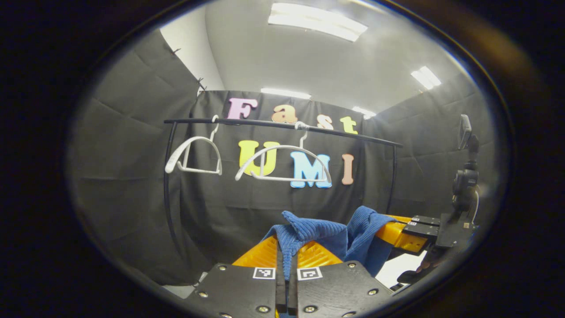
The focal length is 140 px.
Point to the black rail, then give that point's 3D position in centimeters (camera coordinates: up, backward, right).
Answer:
(273, 124), at (12.9, -42.9, -2.8)

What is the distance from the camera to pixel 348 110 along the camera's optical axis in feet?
4.356

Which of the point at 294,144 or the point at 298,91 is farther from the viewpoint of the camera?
the point at 298,91

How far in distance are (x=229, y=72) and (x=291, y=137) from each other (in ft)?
7.779

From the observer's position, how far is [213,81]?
1920mm

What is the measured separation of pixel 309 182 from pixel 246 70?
261.0 cm

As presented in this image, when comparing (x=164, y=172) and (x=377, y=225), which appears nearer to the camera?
(x=377, y=225)

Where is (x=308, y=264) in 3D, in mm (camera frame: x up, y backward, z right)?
(-84, -74, 19)

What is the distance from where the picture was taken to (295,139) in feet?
3.867

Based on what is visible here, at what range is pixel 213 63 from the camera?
1.722 meters

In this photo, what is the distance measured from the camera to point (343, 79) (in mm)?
2000

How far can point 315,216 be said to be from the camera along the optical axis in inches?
38.66

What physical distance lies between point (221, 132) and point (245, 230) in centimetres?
91.0

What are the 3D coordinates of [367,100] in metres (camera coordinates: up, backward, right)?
(1.422, -2.298, 1.758)

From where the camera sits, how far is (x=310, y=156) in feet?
3.696

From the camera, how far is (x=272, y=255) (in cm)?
8.9

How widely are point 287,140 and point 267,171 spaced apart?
34.1cm

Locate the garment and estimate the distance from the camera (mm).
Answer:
(315, 232), 118 mm
